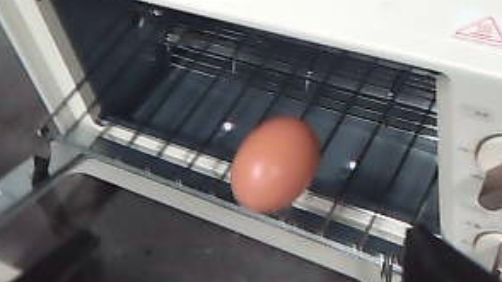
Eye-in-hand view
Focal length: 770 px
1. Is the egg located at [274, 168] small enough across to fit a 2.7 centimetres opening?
nope
